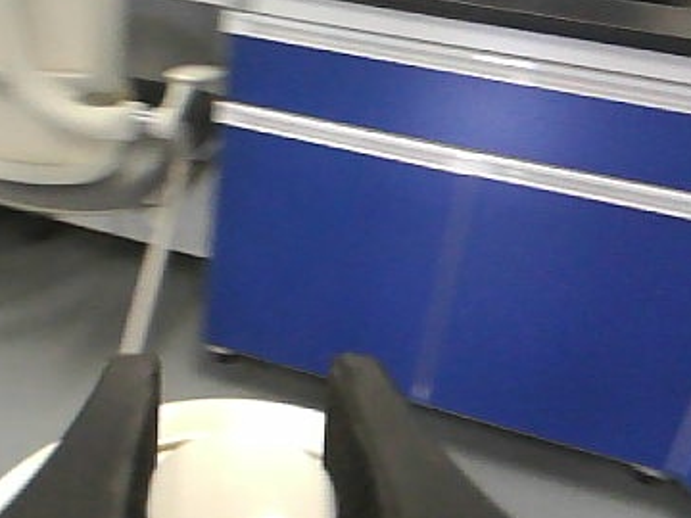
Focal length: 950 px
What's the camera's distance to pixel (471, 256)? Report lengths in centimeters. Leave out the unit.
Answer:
146.5
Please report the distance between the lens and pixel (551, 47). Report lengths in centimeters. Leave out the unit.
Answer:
128.8
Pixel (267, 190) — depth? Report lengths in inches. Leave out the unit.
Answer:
59.3
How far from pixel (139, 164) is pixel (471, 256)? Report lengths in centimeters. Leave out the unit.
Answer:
53.0
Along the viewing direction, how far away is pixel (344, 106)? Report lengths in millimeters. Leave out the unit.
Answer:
1404
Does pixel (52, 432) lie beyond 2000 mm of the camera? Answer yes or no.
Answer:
no
